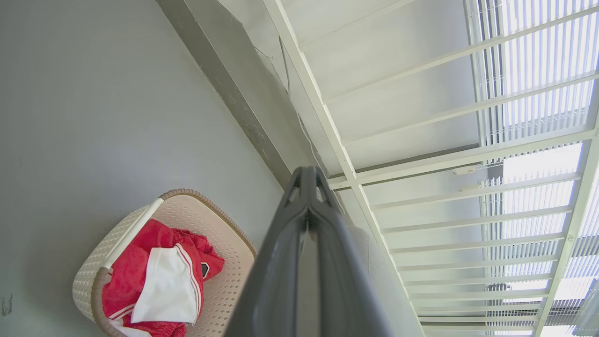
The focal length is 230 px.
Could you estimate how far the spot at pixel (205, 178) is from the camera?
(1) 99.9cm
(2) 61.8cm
(2)
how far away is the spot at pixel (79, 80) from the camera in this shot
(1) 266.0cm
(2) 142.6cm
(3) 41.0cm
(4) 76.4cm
(3)
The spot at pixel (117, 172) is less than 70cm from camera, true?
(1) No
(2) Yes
(2)
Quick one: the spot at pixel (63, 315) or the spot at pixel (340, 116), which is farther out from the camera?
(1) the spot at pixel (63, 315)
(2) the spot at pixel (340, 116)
(2)
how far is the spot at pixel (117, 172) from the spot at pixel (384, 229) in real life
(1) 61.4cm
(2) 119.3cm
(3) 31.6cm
(2)
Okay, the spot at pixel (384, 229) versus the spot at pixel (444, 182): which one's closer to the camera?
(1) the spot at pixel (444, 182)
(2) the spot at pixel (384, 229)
(1)
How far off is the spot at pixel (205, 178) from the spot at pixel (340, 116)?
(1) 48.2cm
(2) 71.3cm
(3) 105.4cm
(2)
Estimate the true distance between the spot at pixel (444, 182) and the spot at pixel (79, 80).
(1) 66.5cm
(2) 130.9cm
(2)
